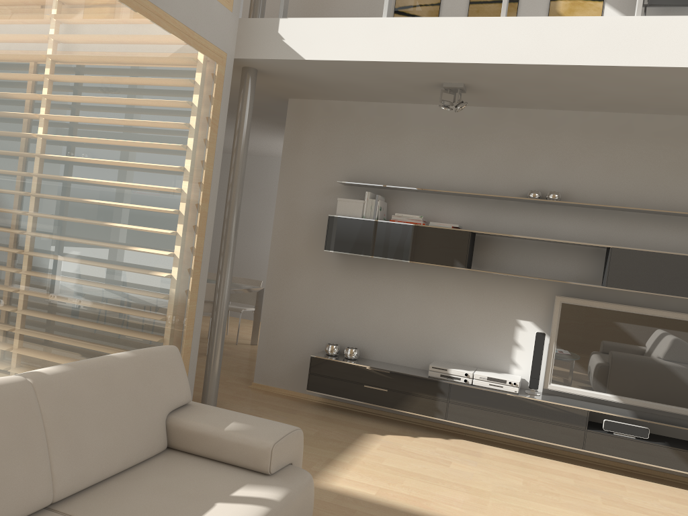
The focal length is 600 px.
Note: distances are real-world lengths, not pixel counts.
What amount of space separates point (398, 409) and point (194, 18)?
128 inches

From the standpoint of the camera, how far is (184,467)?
246cm

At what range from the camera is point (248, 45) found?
4.41m

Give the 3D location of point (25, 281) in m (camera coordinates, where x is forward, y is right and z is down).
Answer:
(2.93, -1.57, 0.11)

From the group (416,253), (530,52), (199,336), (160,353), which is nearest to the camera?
(160,353)

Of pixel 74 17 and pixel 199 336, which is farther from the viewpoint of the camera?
pixel 199 336

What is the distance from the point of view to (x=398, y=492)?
11.6 ft

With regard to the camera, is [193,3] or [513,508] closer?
[513,508]

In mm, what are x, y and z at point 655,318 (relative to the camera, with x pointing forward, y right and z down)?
(4399, 2299, 449)

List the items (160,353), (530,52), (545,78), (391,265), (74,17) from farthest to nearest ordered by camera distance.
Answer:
(391,265)
(545,78)
(530,52)
(74,17)
(160,353)

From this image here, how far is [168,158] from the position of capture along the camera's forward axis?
3.87m

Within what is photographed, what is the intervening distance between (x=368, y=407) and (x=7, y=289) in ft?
10.5

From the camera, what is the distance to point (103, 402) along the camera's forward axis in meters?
2.28

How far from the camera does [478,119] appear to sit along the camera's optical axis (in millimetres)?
4939

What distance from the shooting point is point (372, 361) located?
510 cm

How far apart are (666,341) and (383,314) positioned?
2176 mm

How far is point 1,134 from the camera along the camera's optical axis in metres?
2.70

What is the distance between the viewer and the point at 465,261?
4651mm

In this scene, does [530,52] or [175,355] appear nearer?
[175,355]

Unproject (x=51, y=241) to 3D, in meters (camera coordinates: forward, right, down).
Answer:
(3.05, -1.50, -0.08)

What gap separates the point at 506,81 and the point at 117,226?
9.06 feet

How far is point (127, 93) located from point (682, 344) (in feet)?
13.6

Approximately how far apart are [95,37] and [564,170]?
3462mm
